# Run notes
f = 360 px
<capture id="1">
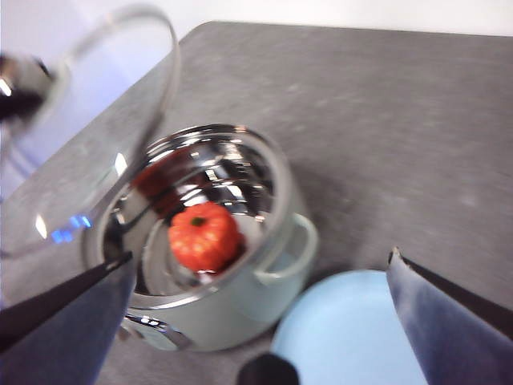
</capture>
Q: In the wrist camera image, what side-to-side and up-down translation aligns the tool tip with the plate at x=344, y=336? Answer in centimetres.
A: Right by 8.6 cm / down by 20.6 cm.
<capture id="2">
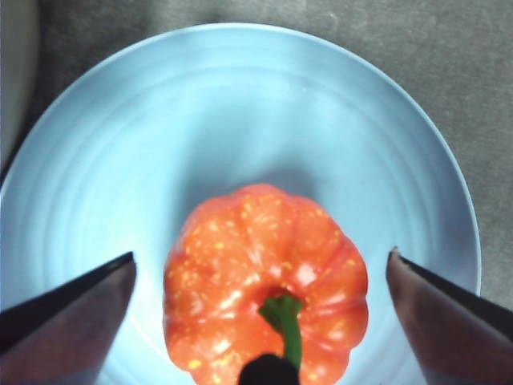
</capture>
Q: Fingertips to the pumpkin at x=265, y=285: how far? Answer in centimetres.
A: 2.0 cm.
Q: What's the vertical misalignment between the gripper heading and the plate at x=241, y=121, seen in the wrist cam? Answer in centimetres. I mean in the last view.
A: Up by 4.1 cm.
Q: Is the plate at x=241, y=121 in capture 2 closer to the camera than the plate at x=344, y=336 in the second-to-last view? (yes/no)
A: Yes.
